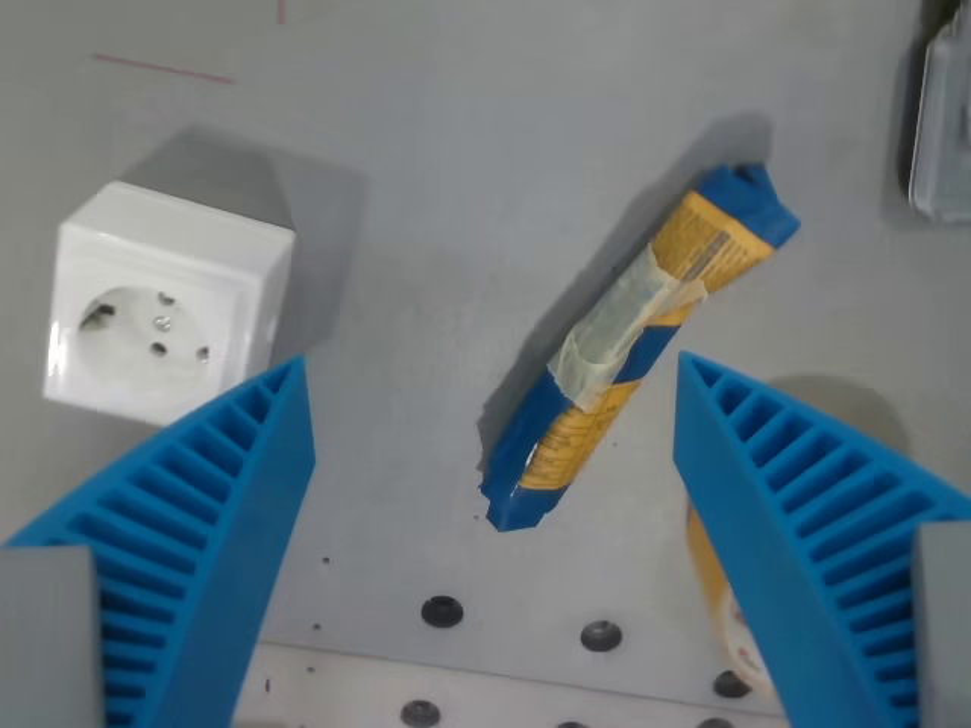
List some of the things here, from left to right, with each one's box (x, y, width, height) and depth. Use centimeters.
white power socket: [44, 180, 250, 245]; 29.8 cm
yellow tape roll: [687, 508, 87, 187]; 35.3 cm

